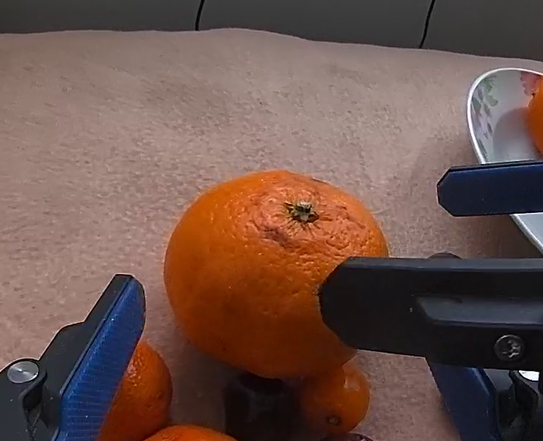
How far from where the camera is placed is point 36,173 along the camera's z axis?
184 millimetres

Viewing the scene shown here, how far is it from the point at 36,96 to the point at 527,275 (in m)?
0.235

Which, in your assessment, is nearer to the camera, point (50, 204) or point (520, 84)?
point (50, 204)

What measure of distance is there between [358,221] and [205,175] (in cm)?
8.8

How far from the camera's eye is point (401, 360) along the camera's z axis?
0.167 meters

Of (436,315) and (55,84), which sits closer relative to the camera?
(436,315)

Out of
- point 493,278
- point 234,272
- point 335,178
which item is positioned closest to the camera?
point 493,278

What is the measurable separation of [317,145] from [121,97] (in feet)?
0.349

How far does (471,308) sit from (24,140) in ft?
0.673

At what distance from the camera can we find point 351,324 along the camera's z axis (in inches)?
3.34

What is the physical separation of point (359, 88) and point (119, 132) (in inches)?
5.63

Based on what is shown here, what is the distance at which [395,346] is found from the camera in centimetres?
7.9

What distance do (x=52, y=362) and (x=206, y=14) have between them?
0.381 meters

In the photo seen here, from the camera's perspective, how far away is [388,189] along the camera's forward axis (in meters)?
0.211

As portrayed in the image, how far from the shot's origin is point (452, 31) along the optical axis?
0.453 meters

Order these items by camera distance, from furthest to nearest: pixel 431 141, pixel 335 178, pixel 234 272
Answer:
pixel 431 141 → pixel 335 178 → pixel 234 272

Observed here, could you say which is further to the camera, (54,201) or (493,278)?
(54,201)

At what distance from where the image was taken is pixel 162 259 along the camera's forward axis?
6.90 inches

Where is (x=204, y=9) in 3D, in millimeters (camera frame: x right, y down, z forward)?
(-64, -196, 384)

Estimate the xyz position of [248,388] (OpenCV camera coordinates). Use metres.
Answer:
(-0.007, 0.054, 0.137)

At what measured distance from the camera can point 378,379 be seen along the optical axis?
161mm

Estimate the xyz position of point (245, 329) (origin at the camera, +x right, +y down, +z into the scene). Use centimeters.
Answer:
(-0.7, 3.0, 12.2)

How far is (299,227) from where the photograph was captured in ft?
0.418
